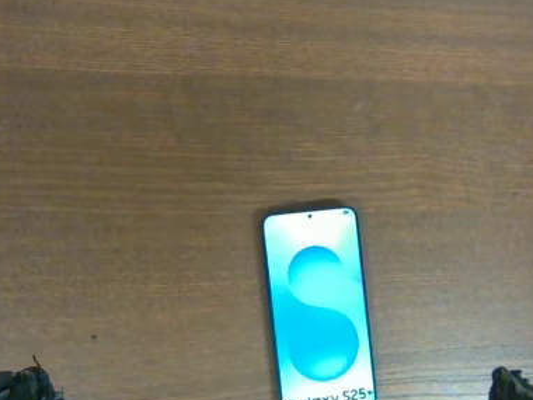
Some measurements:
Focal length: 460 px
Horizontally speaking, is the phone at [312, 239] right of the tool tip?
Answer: yes
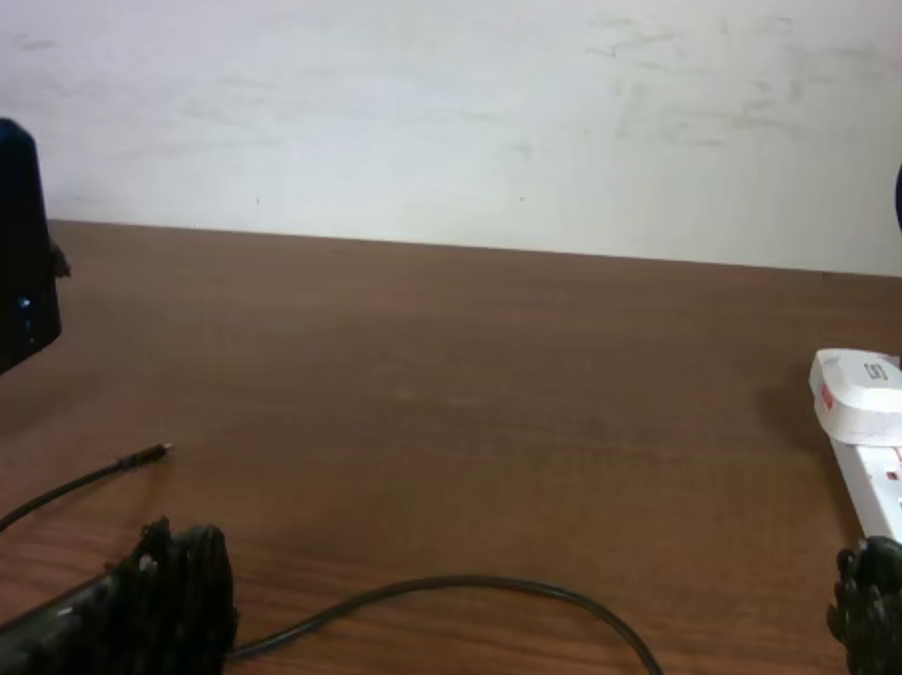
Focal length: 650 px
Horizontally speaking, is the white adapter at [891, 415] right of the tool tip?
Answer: yes
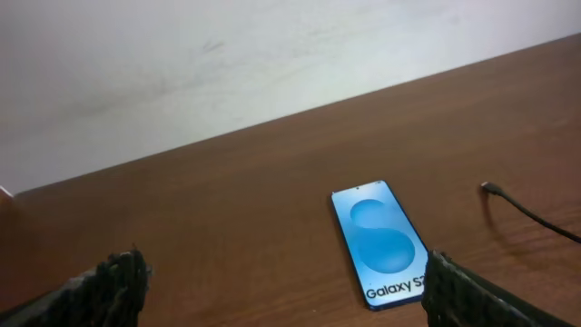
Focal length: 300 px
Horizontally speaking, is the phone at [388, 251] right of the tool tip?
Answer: yes
